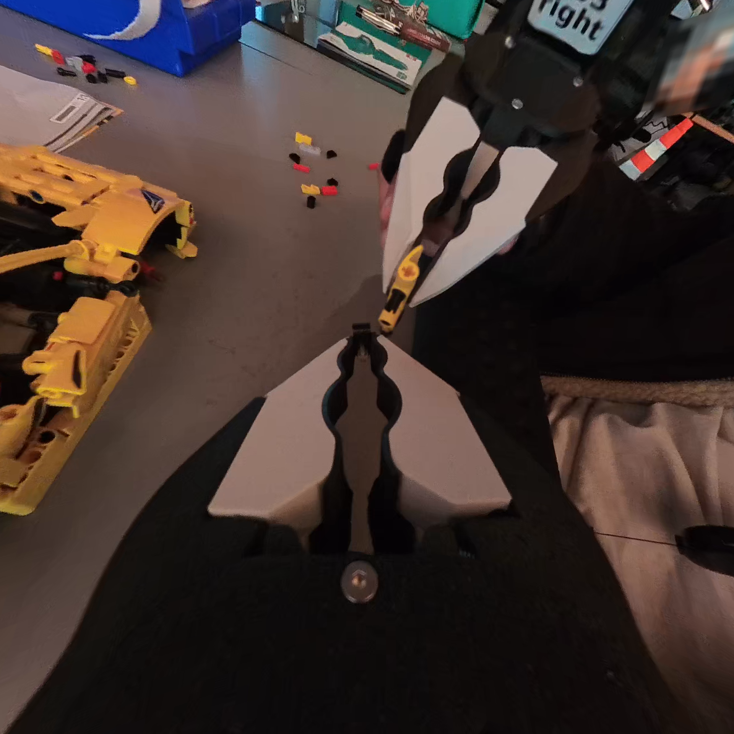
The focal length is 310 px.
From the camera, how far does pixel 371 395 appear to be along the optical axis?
0.20 meters

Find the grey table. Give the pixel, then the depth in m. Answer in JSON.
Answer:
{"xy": [246, 278], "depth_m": 0.220}

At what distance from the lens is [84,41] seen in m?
0.32

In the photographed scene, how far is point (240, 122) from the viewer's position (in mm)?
324

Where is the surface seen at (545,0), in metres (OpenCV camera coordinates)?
(0.084, -0.172, 0.145)

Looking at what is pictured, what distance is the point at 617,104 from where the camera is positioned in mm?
1699

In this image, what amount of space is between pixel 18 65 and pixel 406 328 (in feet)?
1.33

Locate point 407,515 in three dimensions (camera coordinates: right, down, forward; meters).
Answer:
(0.010, 0.035, 0.073)

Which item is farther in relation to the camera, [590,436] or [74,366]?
[590,436]

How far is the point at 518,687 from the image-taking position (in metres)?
0.04

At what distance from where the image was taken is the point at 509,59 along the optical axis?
156 millimetres

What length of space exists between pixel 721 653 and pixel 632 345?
0.19m

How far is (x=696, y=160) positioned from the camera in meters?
2.35

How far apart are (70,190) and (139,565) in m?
0.20

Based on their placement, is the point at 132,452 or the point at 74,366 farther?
the point at 132,452

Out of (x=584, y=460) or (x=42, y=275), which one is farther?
(x=584, y=460)

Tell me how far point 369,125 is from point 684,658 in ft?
1.85

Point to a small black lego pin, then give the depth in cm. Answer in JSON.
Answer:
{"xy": [361, 328], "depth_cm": 13.7}

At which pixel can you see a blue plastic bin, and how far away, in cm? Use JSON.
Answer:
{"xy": [159, 28], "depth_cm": 30.1}

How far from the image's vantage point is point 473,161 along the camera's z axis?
0.561ft
